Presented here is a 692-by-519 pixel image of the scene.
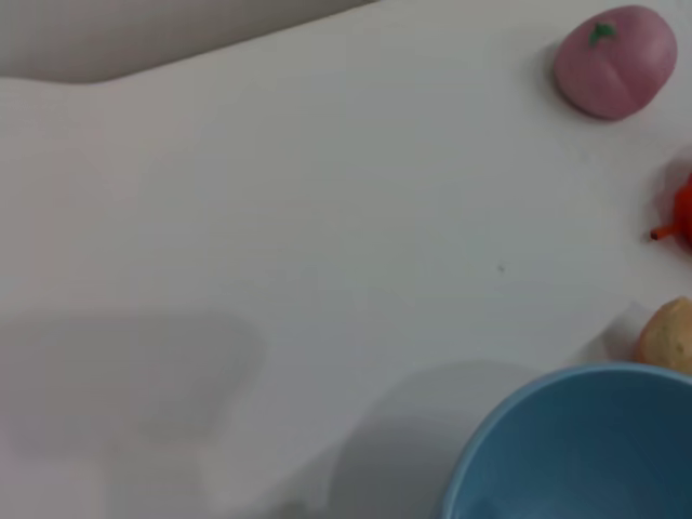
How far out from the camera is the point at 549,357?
297 mm

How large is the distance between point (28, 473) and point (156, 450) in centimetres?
4.2

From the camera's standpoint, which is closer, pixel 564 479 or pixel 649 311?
pixel 564 479

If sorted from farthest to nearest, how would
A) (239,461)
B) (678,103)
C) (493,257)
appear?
(678,103)
(493,257)
(239,461)

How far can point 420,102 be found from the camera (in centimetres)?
35.8

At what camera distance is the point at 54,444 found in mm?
232

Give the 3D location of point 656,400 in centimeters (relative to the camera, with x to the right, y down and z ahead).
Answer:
(10.7, 4.7, 22.4)

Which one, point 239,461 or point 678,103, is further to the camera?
point 678,103

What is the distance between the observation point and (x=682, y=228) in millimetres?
347

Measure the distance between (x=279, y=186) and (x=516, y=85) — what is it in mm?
163

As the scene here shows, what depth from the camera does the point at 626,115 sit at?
380mm

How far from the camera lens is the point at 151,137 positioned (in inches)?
12.03

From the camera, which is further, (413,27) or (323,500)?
(413,27)

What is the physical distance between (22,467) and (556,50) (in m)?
0.361

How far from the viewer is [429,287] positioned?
0.301 m

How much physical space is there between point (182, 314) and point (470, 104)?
0.659 ft

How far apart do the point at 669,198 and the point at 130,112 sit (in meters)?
0.287

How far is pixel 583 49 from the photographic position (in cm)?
37.0

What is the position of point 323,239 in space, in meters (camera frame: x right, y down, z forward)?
(-0.007, -0.010, 0.300)

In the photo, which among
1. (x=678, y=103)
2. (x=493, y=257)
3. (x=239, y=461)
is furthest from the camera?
(x=678, y=103)

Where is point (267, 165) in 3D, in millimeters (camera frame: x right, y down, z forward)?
(-34, -46, 313)

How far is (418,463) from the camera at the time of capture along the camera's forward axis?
259mm

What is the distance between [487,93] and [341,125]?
0.094 m
